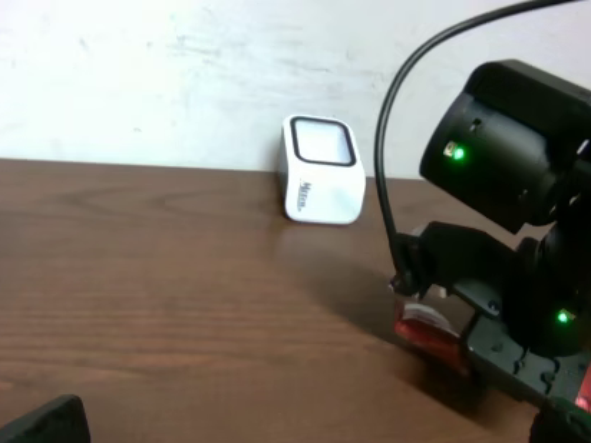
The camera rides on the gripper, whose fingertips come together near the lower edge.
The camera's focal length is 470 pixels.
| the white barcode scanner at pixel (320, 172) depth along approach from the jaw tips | 0.416 m |
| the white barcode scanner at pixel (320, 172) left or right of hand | right |
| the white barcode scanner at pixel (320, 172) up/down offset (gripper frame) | 0.064 m down |
